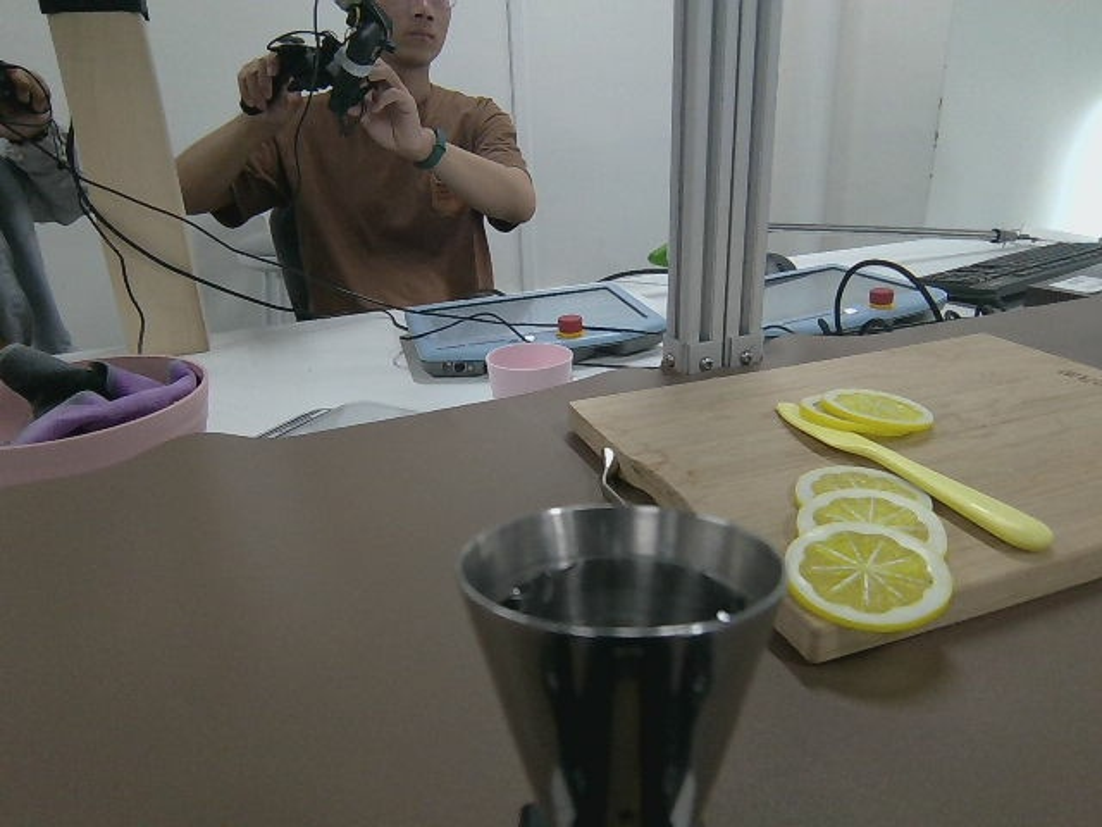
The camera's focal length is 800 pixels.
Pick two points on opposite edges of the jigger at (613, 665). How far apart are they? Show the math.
Real size ≈ 5.1 cm
Endpoints: (488, 665), (755, 665)
Size in pixels = 755 - 488 = 267 px
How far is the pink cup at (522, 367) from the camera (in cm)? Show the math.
Real size ≈ 7.7 cm
Endpoints: (489, 374), (572, 358)
Size in pixels = √((572 - 489)² + (374 - 358)²) = 85 px
Depth = focal length × real size / size in pixels = 800 × 7.7 / 85 = 72.5 cm
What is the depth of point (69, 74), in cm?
88.3
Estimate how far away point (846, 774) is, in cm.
24.1
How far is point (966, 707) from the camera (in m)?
0.265
